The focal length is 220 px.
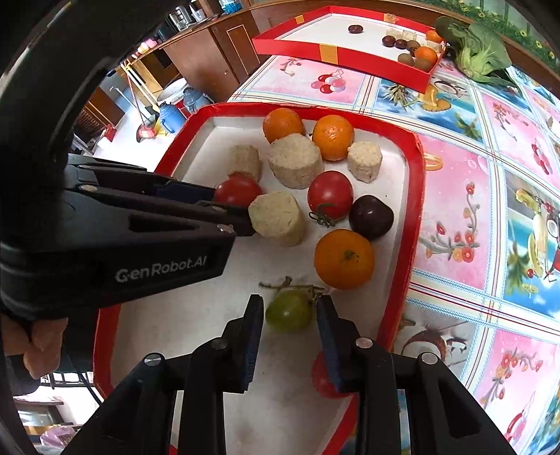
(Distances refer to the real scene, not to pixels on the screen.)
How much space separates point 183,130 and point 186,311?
162mm

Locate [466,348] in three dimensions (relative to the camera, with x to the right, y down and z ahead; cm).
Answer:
(12.8, 8.0, 9.5)

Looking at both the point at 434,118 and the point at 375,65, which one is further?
the point at 375,65

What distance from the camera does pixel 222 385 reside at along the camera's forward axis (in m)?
0.057

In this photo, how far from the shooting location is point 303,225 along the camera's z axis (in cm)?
14.3

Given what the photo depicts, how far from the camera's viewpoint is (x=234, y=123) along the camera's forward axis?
0.205 metres

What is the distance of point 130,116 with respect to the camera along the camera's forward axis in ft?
7.588

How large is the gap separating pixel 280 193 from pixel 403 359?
0.103 meters

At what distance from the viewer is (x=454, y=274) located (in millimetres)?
118

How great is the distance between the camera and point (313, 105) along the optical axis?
8.27 inches

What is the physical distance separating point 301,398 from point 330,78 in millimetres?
318

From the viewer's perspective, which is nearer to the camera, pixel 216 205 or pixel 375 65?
pixel 216 205

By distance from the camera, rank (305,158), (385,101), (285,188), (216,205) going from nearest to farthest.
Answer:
(216,205), (305,158), (285,188), (385,101)

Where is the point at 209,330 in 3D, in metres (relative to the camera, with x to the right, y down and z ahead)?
(-0.051, 0.072, 0.142)

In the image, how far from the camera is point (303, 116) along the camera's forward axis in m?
0.170

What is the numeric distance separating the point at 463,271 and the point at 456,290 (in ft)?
0.051

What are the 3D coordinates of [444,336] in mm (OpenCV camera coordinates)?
(109, 70, 105)

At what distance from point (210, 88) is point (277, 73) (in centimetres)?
138.0

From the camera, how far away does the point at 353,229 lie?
13.5cm

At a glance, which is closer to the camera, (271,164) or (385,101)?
(271,164)

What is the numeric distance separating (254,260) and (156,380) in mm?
109

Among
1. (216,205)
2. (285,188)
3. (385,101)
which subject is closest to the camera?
(216,205)

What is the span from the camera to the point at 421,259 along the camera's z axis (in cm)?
13.0
